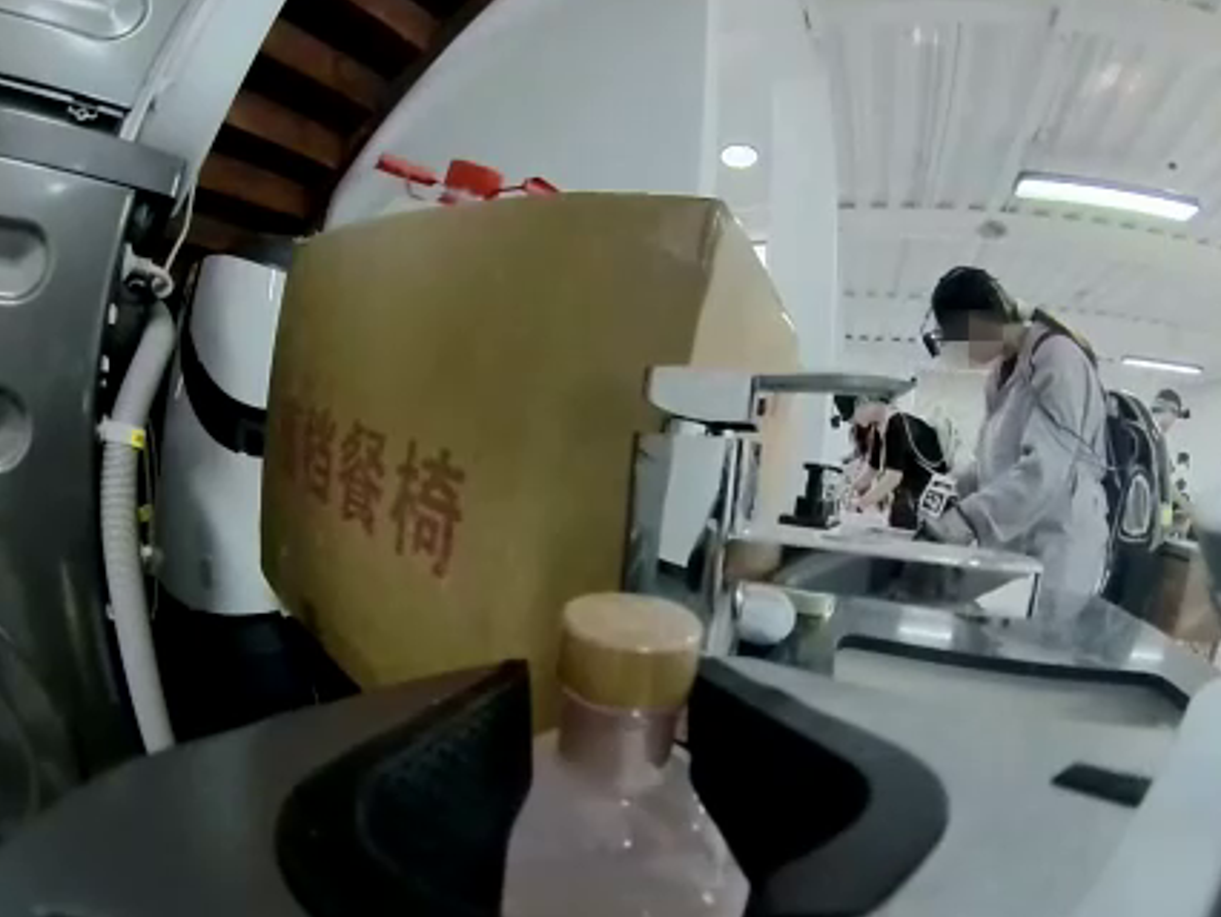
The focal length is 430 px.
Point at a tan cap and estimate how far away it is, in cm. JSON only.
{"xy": [629, 649], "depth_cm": 8.4}
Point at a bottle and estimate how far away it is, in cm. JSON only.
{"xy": [597, 855], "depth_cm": 8.2}
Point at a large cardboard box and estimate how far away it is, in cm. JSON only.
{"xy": [457, 379], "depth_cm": 28.4}
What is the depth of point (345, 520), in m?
0.350
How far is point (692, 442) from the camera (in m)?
0.159
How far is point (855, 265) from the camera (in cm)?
359.4
